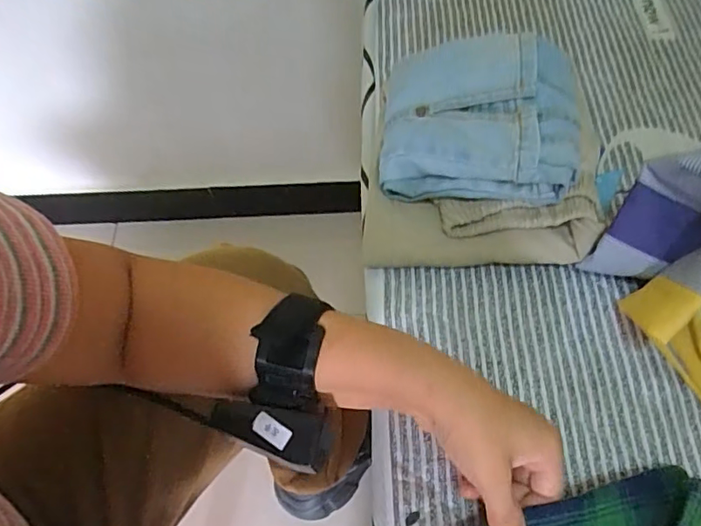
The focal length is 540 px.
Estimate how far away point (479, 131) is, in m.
0.407
